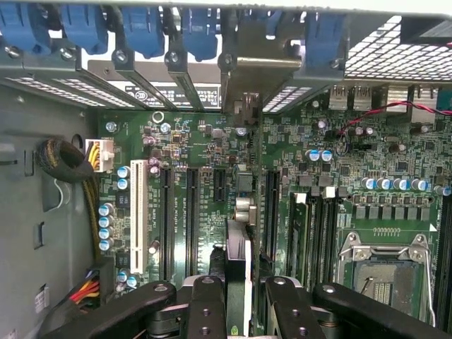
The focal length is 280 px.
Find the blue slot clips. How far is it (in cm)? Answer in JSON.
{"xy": [142, 32], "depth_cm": 9.1}
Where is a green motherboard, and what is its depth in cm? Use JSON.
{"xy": [367, 151], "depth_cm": 21.7}
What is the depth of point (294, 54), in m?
0.102
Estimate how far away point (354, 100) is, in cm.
19.9
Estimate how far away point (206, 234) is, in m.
0.220
